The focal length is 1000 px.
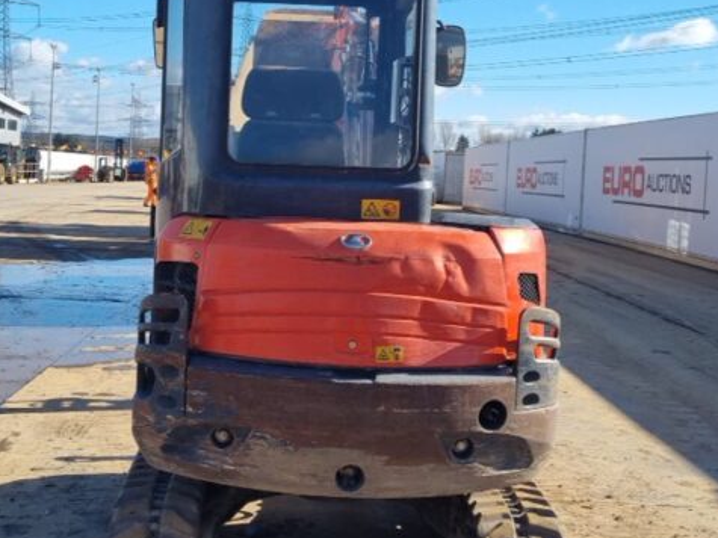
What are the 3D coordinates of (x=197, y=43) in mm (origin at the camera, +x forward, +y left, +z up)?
(4313, 705, 984)

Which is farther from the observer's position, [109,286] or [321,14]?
[109,286]

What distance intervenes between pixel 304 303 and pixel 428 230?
0.57 meters

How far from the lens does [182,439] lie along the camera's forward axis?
12.4ft

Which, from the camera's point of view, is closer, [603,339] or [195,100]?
[195,100]

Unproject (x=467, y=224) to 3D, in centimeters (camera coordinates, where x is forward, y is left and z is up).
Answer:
(424, -46, 19)

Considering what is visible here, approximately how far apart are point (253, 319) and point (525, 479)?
1.21m

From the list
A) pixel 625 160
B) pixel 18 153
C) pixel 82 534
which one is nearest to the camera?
pixel 82 534

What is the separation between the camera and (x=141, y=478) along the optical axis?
4362 mm

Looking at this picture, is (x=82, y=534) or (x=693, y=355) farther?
(x=693, y=355)

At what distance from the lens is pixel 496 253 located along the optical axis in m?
3.88

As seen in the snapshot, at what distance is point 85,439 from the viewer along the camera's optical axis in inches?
273

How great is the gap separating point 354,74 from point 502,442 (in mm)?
1715

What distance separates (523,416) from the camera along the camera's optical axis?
3.82 metres

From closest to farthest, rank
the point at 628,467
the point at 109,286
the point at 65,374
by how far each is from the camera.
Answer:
the point at 628,467, the point at 65,374, the point at 109,286

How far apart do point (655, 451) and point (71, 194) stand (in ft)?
146

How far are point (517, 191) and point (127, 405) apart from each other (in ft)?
99.6

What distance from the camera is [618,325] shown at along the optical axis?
12836 millimetres

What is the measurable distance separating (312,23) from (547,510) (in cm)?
233

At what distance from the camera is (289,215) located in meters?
4.25

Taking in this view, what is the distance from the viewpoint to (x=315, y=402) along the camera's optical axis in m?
3.66

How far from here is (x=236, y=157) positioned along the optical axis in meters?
4.29

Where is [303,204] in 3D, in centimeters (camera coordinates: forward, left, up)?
(426, 24, 27)
